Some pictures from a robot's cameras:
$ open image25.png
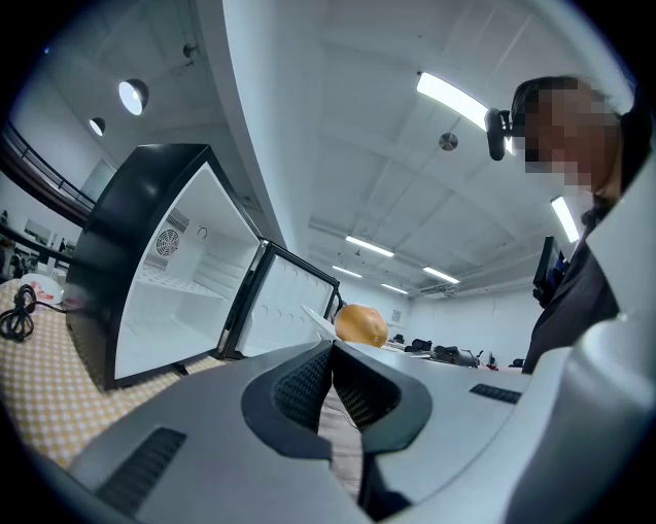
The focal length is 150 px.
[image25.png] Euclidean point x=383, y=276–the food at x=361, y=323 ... 5621 mm
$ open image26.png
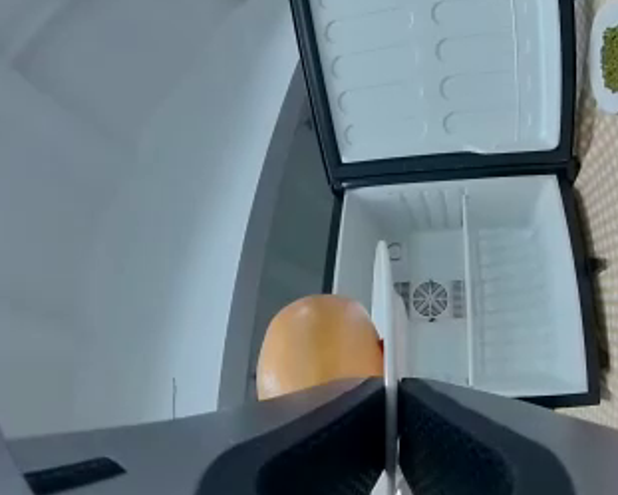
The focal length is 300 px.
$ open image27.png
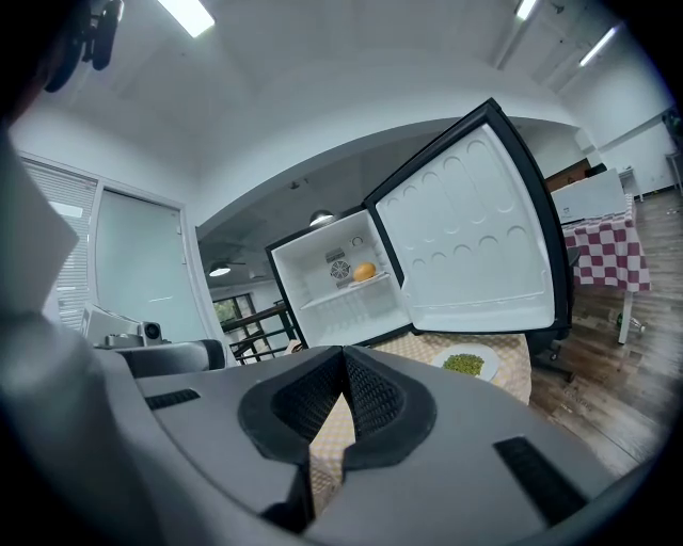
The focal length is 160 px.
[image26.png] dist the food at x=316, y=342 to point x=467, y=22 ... 481 mm
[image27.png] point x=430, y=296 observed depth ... 415 mm
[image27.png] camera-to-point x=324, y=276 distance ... 760 mm
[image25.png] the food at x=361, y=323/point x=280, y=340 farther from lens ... point x=280, y=340
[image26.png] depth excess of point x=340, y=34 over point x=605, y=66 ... 173 mm
